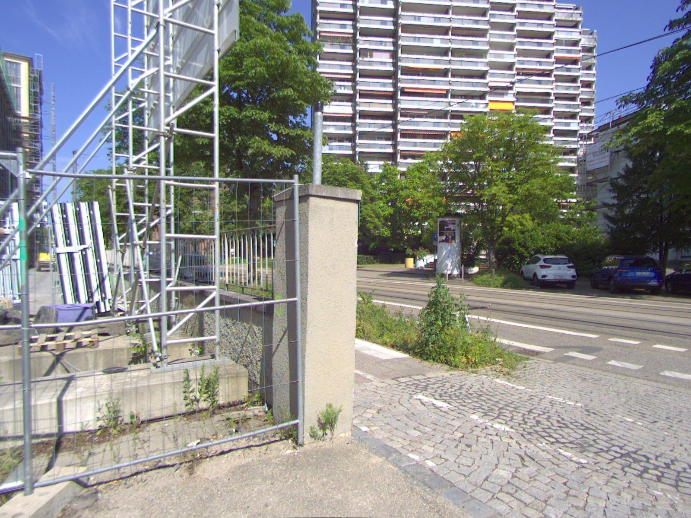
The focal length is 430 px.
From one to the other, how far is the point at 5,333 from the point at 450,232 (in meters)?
25.7

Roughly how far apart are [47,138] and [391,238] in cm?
4908

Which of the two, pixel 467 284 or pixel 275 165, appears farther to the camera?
pixel 467 284

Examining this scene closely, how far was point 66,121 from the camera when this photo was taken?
3.56 m

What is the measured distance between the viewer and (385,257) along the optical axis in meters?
52.4

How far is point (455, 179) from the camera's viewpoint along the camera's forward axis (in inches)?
1105

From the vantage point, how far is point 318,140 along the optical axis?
3.39 meters

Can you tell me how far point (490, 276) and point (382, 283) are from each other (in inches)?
258

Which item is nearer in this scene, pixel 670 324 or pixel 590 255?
pixel 670 324

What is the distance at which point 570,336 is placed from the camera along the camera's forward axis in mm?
8689

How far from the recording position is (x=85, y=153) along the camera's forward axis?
7079mm

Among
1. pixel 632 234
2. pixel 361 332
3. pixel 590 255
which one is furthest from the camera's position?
pixel 590 255

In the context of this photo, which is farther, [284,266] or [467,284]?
[467,284]

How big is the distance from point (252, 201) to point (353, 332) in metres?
8.37

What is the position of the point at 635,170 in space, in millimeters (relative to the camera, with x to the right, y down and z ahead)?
(15238, -4483, 22967)

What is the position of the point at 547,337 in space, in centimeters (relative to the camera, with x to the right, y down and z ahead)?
(399, 150, 853)

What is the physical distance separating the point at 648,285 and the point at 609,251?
6960 mm

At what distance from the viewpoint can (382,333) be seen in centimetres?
809

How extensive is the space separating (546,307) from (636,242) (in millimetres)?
14947

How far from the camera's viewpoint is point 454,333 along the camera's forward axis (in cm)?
647

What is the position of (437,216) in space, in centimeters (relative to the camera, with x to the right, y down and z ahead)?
(610, -275, 2864)

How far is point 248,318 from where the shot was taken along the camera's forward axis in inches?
168

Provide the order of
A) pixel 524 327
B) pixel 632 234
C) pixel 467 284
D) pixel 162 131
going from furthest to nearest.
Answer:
pixel 632 234 > pixel 467 284 > pixel 524 327 > pixel 162 131
